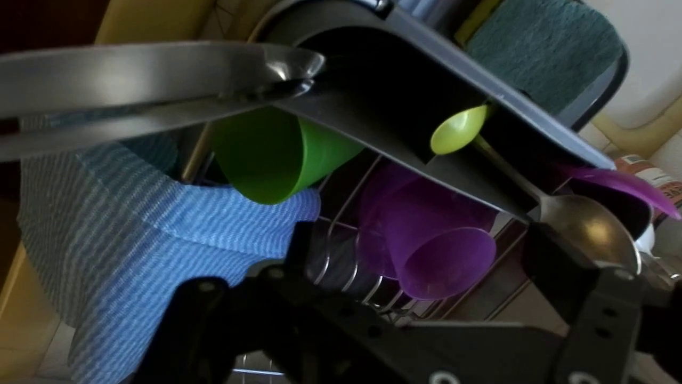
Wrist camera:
**Roughly how far is the green cup seen at [325, 151] from the spoon seen at [591, 230] in the actual scene?**
17 centimetres

**Which would the camera see as farther away: the purple cup seen at [450, 261] or the spoon seen at [591, 230]?**
the purple cup

**Which one is closer to the lens, pixel [521, 77] or the green cup seen at [325, 151], in this image?**
the green cup seen at [325, 151]

**Give the depth of pixel [46, 170] relative to the camera.**
25 centimetres

**distance camera pixel [592, 159]**
23 centimetres

**What is the depth value of pixel [96, 344]?**
27 centimetres

**Is the distance from the camera to pixel [406, 247] greater than the distance to pixel [322, 164]? Return a boolean.**
true

